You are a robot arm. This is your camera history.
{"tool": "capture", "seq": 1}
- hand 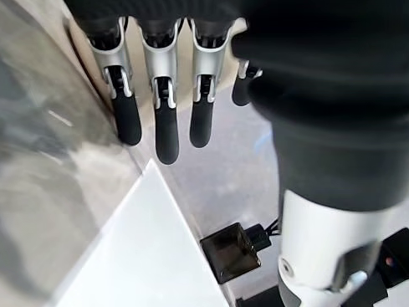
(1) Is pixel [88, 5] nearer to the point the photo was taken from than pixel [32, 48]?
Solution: yes
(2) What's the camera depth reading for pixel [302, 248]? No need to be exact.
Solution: approximately 3 inches
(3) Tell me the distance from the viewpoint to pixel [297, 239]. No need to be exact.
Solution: approximately 3 inches
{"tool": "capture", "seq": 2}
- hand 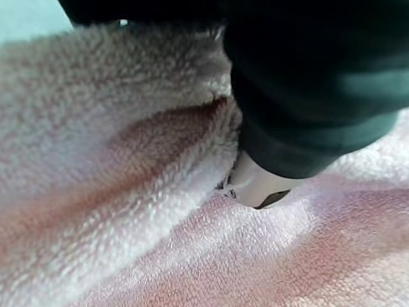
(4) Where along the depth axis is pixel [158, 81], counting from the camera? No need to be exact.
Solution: approximately 4 inches
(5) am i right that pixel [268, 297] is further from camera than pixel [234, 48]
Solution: yes
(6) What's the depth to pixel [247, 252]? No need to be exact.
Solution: approximately 4 inches
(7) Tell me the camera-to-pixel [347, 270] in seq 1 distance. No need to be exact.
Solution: approximately 3 inches
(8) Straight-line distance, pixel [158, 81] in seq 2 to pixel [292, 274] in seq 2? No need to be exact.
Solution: approximately 4 inches
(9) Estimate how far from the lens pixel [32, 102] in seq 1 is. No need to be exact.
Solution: approximately 4 inches
